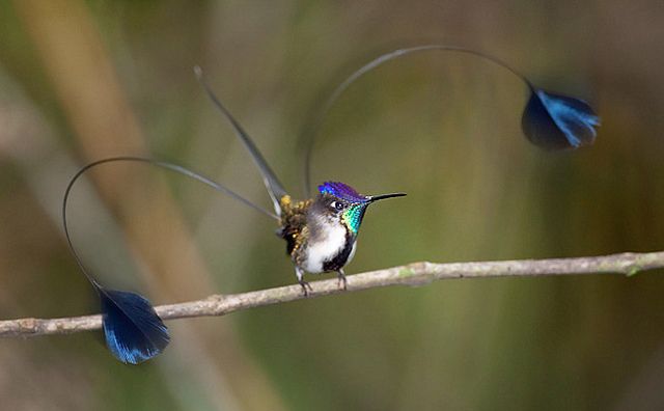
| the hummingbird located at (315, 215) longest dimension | 0.190 meters |
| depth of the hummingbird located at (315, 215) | 0.483 meters |
